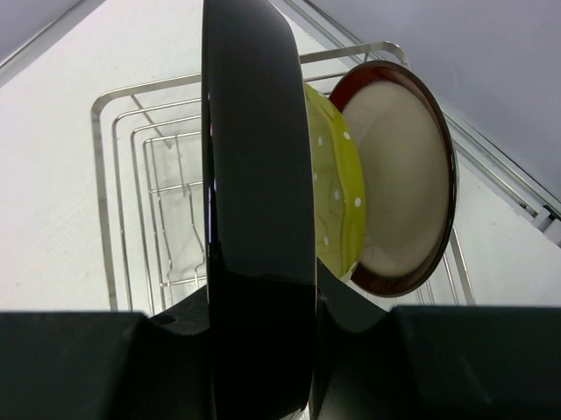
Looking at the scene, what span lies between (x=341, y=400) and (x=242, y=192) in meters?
0.043

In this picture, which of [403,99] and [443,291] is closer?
[403,99]

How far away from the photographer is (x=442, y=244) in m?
0.232

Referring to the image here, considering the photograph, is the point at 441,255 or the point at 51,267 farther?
the point at 51,267

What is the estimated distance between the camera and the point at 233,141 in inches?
2.66

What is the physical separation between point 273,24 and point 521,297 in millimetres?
447

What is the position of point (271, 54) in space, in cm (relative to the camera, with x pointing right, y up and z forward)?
(-0.1, 3.4, 7.5)

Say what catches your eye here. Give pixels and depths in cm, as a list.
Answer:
- yellow-green plate (337, 192): 23.0 cm

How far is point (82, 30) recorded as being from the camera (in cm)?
46.5

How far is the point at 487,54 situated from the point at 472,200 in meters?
0.164

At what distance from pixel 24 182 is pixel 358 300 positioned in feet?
1.587

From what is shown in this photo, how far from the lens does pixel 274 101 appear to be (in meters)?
0.072

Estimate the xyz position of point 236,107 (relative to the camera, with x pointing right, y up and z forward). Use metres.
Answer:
(-0.008, 0.020, 0.069)

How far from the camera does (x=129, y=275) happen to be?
1.335 ft

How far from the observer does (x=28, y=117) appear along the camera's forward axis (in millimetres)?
444

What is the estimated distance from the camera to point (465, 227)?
16.12 inches

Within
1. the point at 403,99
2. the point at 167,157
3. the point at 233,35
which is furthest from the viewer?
the point at 167,157

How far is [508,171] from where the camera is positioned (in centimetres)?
43.7
